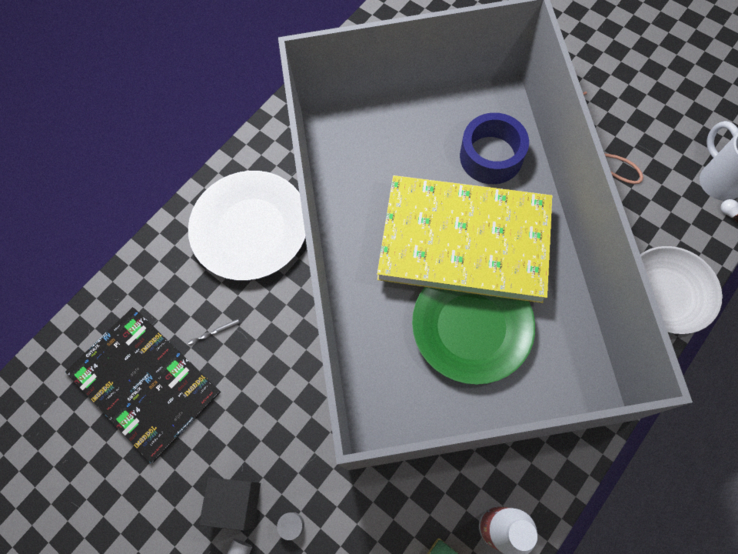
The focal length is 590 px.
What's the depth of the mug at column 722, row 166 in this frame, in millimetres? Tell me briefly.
It's about 870 mm away.
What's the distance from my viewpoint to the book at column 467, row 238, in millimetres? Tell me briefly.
It's 861 mm away.
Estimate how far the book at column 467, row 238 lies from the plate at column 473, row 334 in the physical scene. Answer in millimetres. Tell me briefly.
I'd say 140 mm.
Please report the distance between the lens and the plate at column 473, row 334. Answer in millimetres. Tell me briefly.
Depth: 854 mm.
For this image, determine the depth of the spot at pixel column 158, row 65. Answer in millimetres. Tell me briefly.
The spot at pixel column 158, row 65 sits about 2227 mm away.
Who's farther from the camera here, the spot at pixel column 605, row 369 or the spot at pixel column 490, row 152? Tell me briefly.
The spot at pixel column 490, row 152 is the more distant one.
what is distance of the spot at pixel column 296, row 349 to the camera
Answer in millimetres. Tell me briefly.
Approximately 865 mm.
